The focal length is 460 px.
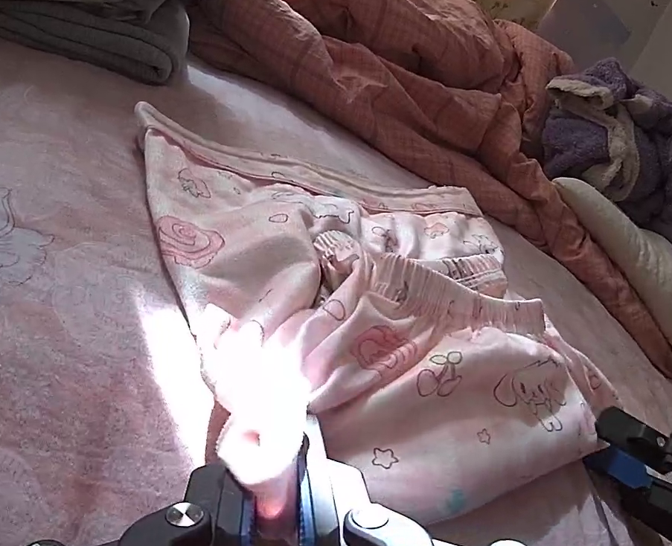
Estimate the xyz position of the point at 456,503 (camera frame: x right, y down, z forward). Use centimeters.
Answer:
(4.4, 7.8, 14.0)

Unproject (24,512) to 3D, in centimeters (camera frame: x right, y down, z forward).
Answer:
(-7.0, 5.4, 7.5)

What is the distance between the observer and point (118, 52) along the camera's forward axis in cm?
30.1

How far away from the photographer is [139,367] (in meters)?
0.12

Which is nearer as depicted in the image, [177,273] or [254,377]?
[254,377]

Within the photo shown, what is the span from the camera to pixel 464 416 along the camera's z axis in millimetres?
159

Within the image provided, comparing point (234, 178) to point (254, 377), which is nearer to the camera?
point (254, 377)

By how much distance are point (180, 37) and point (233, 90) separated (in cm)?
7.8

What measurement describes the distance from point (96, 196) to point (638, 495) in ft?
1.09

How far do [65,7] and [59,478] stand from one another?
1.161 feet

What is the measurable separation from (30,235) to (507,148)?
63.1 centimetres

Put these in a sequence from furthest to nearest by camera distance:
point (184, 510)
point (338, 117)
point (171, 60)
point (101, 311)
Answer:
point (338, 117) → point (171, 60) → point (101, 311) → point (184, 510)

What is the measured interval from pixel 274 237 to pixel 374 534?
12.4cm

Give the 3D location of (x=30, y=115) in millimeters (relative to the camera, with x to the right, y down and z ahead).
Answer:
(-153, -86, 187)

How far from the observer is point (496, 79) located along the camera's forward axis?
28.34 inches

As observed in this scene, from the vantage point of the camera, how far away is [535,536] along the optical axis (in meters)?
0.16

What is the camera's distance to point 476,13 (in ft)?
2.43

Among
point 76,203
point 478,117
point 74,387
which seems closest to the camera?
point 74,387

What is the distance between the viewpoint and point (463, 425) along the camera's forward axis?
0.515 ft

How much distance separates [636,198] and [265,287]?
2.508 feet

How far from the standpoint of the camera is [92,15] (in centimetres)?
28.5

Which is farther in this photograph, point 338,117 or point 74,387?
point 338,117

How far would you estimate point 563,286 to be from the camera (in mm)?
550
